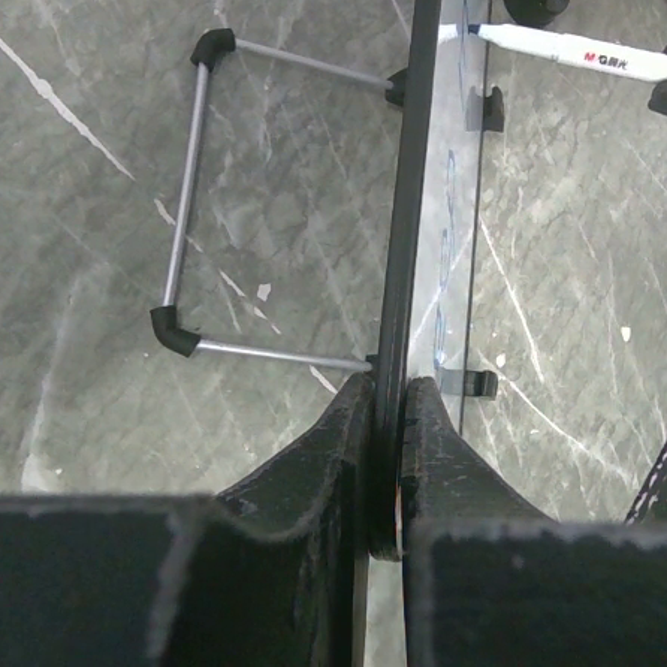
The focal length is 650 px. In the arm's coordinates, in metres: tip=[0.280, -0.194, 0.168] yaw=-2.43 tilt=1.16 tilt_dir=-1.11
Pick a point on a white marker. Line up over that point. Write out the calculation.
White marker: at (604, 57)
Where the gripper would land: (227, 414)
Error right in the image: about 0.081 m
Error up in the image: about 0.117 m
Image right, in the arm's axes = (cos(yaw), sin(yaw)) = (cos(-2.43), sin(-2.43)) = (-0.757, -0.653)
Image up, in the arm's axes = (-sin(yaw), cos(yaw)) = (0.653, -0.757)
Move = error right * image right + error up * image up = 0.081 * (-0.757, -0.653) + 0.117 * (0.653, -0.757) = (0.015, -0.141) m
Target = tip + move = (0.280, -0.194) + (0.015, -0.141) = (0.295, -0.335) m
Distance to move = sqrt(0.015^2 + (-0.141)^2) = 0.142 m
Lined up to begin with (within 0.02 m)? 0.142 >= 0.02, so no
